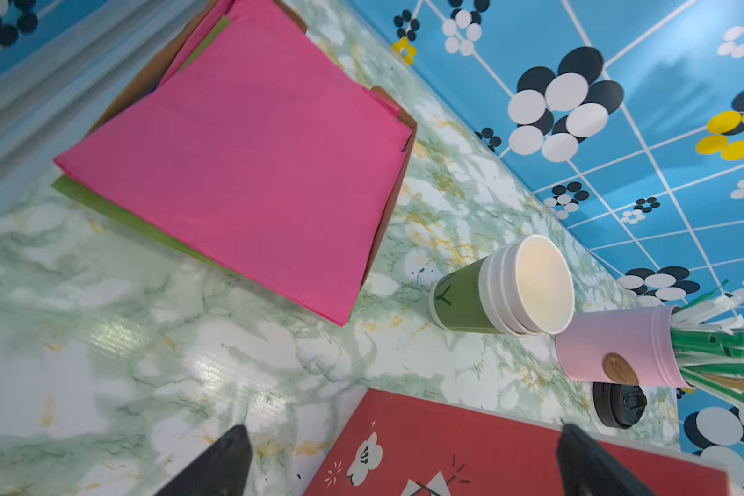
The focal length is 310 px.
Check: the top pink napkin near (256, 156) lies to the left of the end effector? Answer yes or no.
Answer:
yes
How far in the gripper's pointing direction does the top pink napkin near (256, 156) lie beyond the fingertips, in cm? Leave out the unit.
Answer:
20.7
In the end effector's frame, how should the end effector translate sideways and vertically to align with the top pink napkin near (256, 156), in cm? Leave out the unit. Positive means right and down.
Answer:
(-11.6, -4.5)
